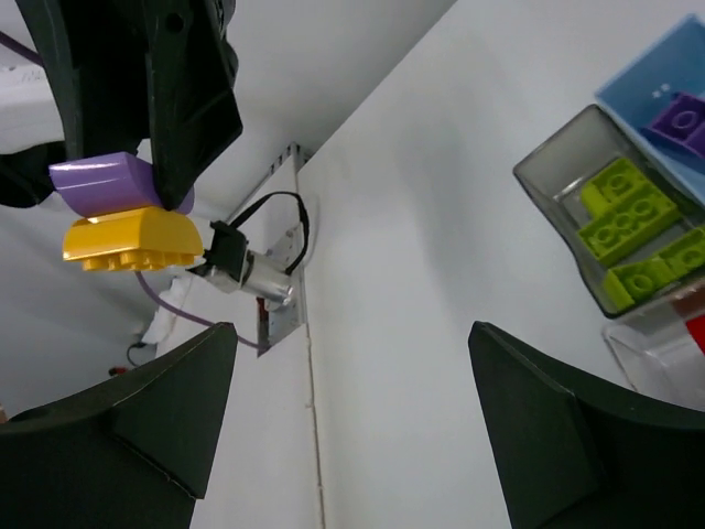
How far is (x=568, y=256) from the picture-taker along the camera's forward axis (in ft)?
1.241

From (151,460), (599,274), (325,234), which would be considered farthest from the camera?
(325,234)

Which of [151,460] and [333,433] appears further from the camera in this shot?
[333,433]

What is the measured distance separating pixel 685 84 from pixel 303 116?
0.684 metres

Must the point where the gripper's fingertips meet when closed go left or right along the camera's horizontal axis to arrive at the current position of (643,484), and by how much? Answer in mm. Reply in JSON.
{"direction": "right", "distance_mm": 43}

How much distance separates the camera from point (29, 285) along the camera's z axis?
46.60 inches

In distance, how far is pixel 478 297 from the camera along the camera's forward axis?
0.437 meters

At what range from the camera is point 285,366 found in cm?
64.6

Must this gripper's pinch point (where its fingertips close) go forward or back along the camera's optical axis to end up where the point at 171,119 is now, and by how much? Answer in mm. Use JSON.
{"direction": "forward", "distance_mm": 43}

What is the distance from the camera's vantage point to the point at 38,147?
1.450 feet

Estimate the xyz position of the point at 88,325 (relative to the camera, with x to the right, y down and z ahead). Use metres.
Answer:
(-0.874, 0.179, 1.379)

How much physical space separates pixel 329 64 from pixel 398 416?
2.112 ft

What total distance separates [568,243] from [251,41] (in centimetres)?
67.5

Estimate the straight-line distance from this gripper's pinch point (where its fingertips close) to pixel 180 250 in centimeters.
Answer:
9.4

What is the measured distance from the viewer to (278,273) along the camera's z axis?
688mm

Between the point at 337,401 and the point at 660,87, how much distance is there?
0.451 meters

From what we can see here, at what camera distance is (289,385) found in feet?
2.043

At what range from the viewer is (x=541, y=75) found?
1.544 ft

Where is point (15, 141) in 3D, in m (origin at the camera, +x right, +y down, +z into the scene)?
(-0.320, -0.119, 0.398)

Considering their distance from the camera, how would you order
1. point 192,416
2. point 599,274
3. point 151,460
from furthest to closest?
point 599,274
point 192,416
point 151,460

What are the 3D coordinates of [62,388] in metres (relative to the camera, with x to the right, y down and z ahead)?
(-1.146, 0.455, 1.645)

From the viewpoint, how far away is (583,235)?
35.2 centimetres

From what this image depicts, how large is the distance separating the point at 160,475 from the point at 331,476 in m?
0.458

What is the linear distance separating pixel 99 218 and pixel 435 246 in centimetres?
38.2

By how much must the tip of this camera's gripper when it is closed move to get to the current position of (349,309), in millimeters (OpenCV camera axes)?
(-12, 31, 436)

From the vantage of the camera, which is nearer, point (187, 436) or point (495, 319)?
point (187, 436)

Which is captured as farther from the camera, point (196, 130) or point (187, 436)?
point (196, 130)
